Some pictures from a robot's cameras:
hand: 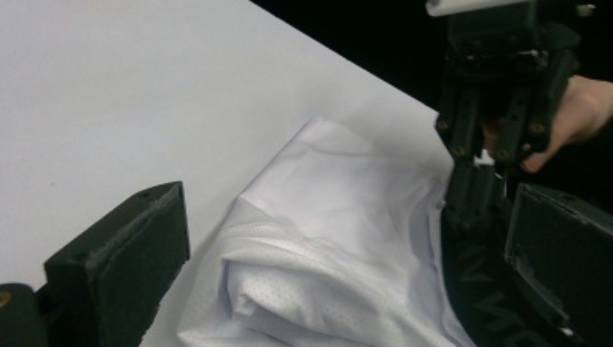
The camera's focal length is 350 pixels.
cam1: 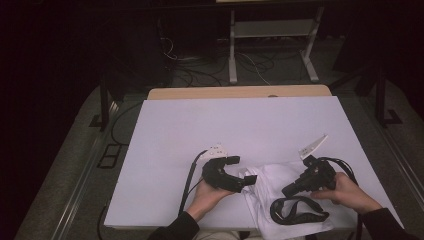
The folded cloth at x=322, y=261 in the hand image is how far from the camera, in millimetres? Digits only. 146
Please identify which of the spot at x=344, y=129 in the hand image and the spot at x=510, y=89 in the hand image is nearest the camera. spot at x=510, y=89 in the hand image
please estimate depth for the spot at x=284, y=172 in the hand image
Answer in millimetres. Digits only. 243
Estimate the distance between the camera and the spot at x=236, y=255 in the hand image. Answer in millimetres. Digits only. 134
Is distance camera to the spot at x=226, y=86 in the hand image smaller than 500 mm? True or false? True.
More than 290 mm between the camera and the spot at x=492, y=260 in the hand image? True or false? False.
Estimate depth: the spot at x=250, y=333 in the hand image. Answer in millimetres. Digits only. 147
